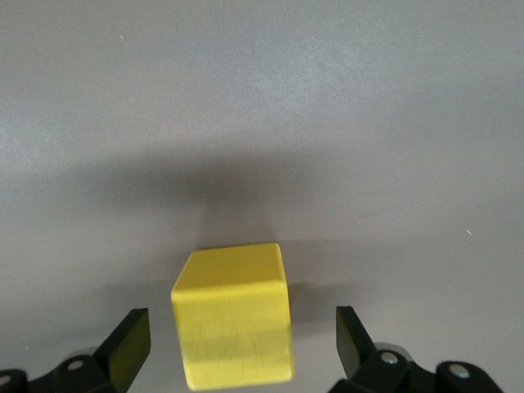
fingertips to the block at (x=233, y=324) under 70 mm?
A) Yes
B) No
A

